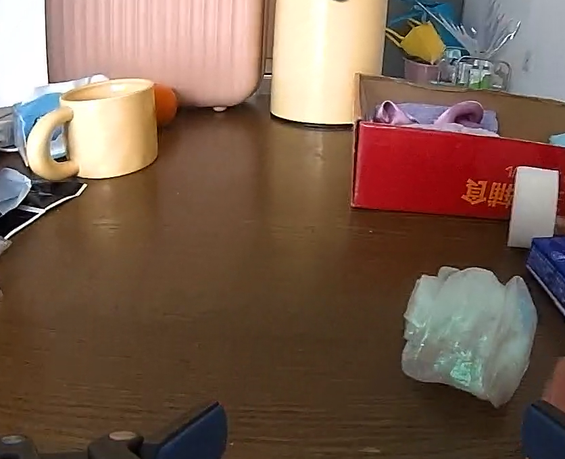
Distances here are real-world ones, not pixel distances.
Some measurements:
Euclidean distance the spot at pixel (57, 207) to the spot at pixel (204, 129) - 0.23 m
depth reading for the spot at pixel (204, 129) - 0.60 m
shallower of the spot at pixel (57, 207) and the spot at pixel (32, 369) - The spot at pixel (32, 369)
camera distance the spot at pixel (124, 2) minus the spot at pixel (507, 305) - 0.39 m
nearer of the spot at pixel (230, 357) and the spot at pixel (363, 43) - The spot at pixel (230, 357)
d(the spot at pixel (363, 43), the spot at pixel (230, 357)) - 0.45 m
